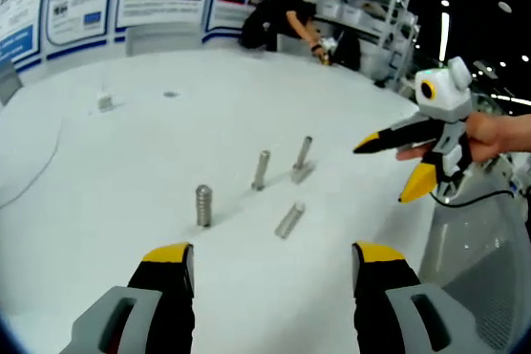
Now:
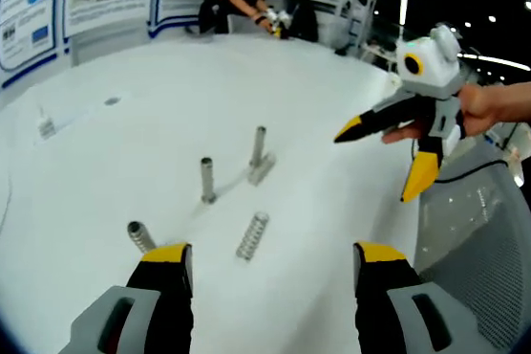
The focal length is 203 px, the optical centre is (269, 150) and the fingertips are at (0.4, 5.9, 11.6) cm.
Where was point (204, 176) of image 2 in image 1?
[259, 166]
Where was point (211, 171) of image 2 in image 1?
[266, 163]
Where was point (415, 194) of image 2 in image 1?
[414, 199]
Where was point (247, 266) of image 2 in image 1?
[283, 244]
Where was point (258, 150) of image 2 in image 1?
[302, 156]
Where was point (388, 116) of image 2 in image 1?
[403, 135]
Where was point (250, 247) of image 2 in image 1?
[286, 229]
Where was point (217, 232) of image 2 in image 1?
[261, 214]
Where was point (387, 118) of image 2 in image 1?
[402, 136]
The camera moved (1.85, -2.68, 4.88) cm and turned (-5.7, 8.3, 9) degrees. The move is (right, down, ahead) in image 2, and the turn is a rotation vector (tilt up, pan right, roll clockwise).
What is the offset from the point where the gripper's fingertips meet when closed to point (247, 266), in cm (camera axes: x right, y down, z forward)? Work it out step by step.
Match in image 1: (283, 244)
Lens distortion: too large to triangulate
Estimated depth ~ 16.4 cm
Right of the camera ~ -2.0 cm
Down from the camera ~ 10.6 cm
Offset = (right, down, depth) - fingertips = (-2.0, 10.6, 16.4) - (0.4, 5.9, 11.6) = (-2.4, 4.7, 4.8) cm
Is that point where the fingertips would close? no
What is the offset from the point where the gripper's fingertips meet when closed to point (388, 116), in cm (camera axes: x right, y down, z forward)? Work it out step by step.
Match in image 1: (403, 135)
Lens distortion: too large to triangulate
Estimated depth ~ 22.5 cm
Right of the camera ~ 15.1 cm
Down from the camera ~ -4.4 cm
Offset = (right, down, depth) - fingertips = (15.1, -4.4, 22.5) - (0.4, 5.9, 11.6) = (14.7, -10.3, 10.9) cm
Is that point where the fingertips would close? no
